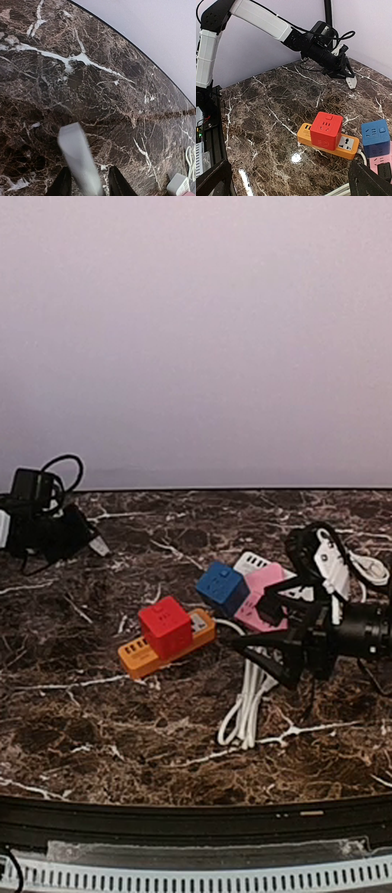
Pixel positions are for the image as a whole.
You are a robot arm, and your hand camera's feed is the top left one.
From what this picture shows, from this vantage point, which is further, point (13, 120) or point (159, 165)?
point (159, 165)

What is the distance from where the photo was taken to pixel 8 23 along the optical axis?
106 millimetres

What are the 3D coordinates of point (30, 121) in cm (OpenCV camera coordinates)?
(-5.8, 2.0, 10.9)

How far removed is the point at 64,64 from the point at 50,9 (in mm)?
78

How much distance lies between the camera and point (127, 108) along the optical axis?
0.653 feet

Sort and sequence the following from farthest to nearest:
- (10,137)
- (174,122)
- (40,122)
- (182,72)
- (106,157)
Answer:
(182,72), (174,122), (106,157), (40,122), (10,137)

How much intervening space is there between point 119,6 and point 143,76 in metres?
0.133

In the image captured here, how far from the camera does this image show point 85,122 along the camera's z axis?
147 millimetres

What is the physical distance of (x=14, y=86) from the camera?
0.105 m

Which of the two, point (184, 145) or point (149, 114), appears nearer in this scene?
point (149, 114)

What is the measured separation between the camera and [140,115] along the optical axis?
218 mm

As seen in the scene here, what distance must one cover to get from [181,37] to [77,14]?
8.72 inches

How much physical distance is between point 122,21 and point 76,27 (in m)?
0.113

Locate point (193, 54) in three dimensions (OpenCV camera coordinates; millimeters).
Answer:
(246, -109, 289)

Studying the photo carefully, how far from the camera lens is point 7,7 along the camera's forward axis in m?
0.107

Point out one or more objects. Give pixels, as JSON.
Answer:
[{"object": "small white plug", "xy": [75, 151]}]

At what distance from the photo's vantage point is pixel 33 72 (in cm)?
11.9

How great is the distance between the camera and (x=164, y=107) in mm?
291
